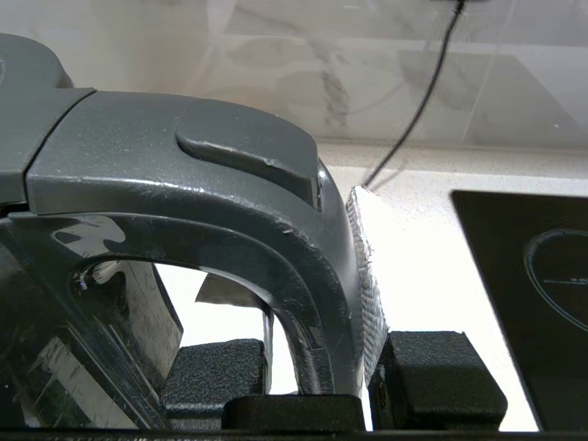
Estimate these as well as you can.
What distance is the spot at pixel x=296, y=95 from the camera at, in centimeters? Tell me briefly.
63.2 cm from the camera.
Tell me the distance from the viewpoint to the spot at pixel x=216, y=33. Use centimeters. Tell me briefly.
It's about 57.0 cm away.
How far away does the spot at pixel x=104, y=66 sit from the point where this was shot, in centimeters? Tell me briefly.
The spot at pixel x=104, y=66 sits about 57.4 cm away.
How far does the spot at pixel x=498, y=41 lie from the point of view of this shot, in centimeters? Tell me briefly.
Roughly 57.0 cm.
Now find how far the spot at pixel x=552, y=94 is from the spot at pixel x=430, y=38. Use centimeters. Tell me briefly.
Just about 21.5 cm.
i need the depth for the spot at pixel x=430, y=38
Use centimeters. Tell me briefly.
Roughly 56.9 cm from the viewpoint.
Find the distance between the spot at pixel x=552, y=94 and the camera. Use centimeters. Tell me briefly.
Depth: 61.8 cm.
